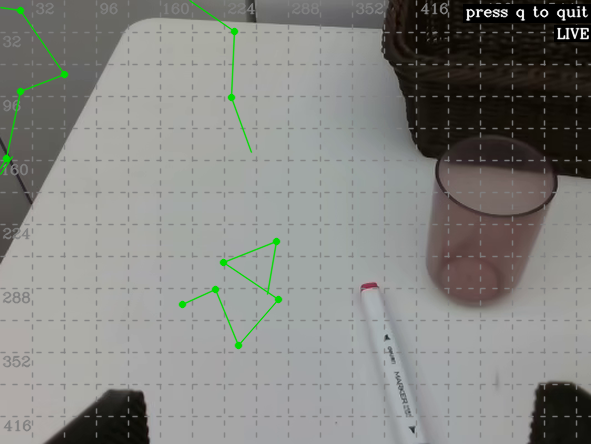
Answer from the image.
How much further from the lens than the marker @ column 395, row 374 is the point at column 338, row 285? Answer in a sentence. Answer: Relative to the camera, the point at column 338, row 285 is deeper than the marker @ column 395, row 374 by 0.056 m.
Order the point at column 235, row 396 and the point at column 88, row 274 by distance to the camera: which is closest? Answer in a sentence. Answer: The nearer to the camera, of the point at column 235, row 396 and the point at column 88, row 274, is the point at column 235, row 396.
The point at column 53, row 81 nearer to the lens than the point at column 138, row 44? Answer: Nope.
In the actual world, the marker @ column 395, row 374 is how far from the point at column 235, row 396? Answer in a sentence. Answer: The distance from the marker @ column 395, row 374 to the point at column 235, row 396 is 0.088 m.
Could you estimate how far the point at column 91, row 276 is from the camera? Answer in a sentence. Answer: The range from the camera to the point at column 91, row 276 is 0.431 m.
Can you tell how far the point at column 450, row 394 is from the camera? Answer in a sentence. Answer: The range from the camera to the point at column 450, row 394 is 0.365 m.
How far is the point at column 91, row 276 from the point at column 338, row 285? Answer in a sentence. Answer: The point at column 338, row 285 lies at a distance from the point at column 91, row 276 of about 0.156 m.
